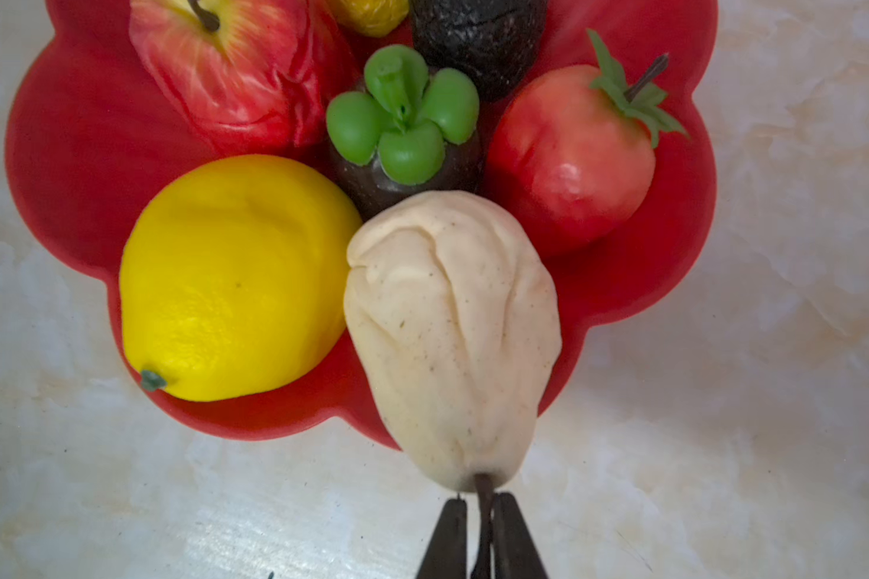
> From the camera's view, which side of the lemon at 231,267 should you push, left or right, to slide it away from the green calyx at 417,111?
right
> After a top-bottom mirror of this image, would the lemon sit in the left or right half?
left
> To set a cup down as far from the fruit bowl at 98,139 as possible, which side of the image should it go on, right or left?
right
